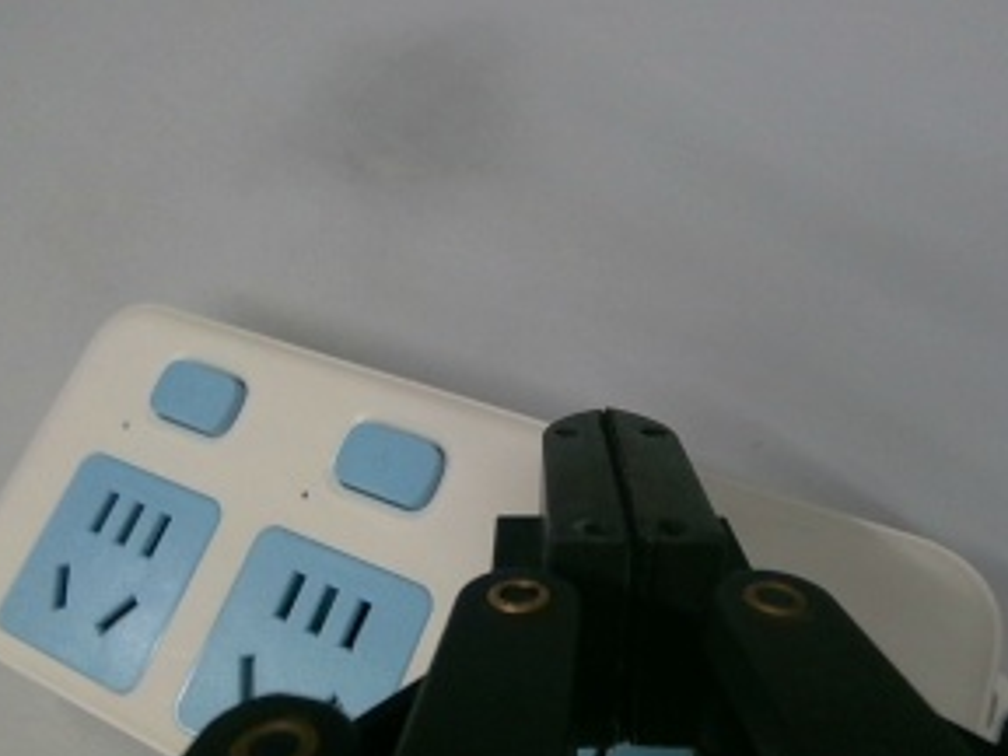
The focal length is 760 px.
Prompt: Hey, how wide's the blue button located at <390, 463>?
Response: 0.012 m

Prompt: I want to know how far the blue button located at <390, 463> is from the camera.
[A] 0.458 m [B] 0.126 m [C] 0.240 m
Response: B

